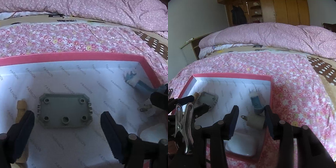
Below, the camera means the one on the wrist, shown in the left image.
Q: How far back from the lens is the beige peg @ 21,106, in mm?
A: roughly 136 mm
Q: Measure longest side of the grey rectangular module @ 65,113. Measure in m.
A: roughly 0.069 m
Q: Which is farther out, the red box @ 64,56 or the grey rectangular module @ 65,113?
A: the red box
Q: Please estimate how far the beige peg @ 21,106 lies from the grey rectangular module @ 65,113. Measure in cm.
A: roughly 5.4 cm
